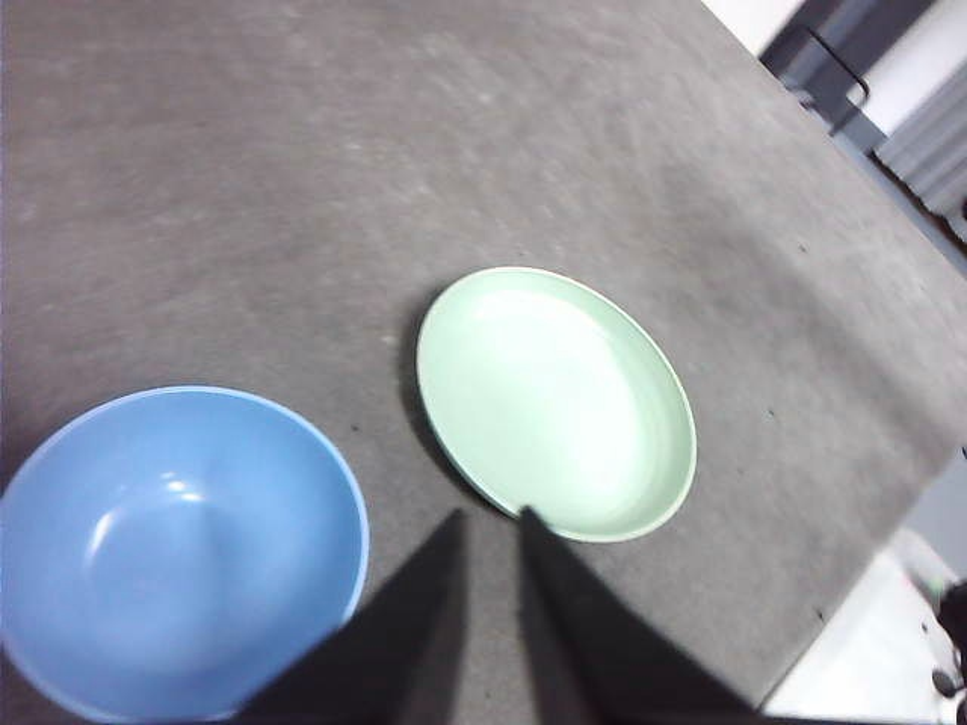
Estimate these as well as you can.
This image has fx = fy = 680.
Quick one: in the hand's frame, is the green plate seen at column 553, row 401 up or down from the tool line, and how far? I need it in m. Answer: 0.115 meters down.
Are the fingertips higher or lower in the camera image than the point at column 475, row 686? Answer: Higher.
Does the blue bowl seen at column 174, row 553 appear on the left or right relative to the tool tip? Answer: Left.
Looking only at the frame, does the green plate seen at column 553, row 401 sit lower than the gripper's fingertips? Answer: No.
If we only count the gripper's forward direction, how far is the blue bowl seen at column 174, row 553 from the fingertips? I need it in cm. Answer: 15.8 centimeters.
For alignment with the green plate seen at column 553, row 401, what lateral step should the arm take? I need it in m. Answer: 0.039 meters to the right.
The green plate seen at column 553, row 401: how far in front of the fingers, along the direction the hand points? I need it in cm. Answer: 32.0 centimeters.
